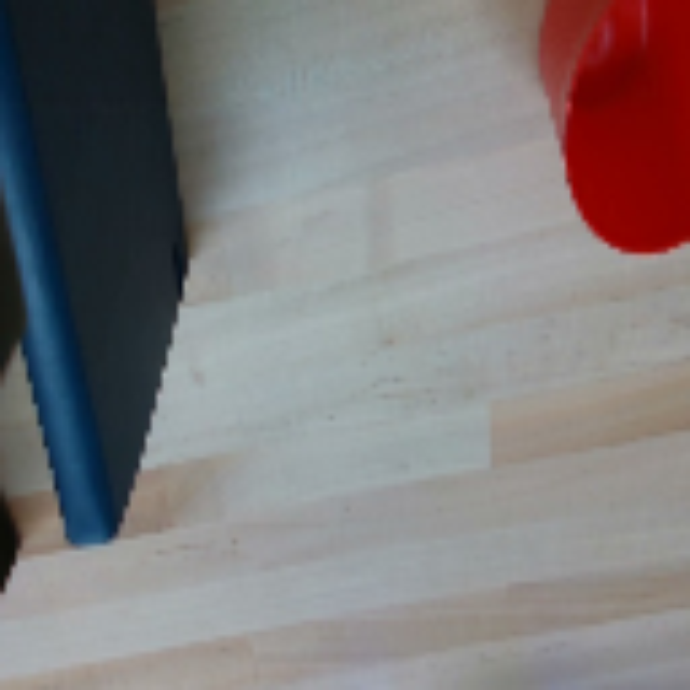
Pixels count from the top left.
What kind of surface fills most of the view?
It is a pale wooden surface made of joined strips, like a butcher-block tabletop.
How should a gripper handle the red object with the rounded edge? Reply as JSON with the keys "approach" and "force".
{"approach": "move in slowly and grip it by its side or edge", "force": "gentle"}
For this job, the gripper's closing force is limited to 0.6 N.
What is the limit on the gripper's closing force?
0.6 N
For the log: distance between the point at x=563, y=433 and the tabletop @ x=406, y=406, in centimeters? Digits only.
9.1
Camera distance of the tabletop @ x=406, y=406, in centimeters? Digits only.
37.5
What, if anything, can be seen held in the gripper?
Nothing that can be clearly seen
